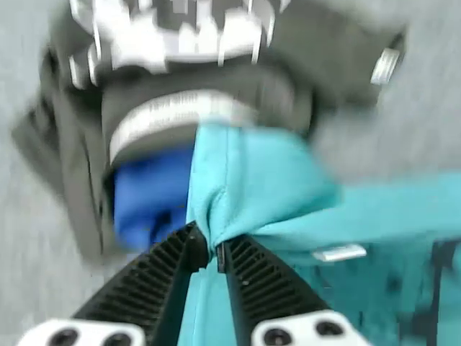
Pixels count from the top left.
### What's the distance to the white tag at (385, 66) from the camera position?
254 mm.

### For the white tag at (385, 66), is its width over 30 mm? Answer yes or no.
No.

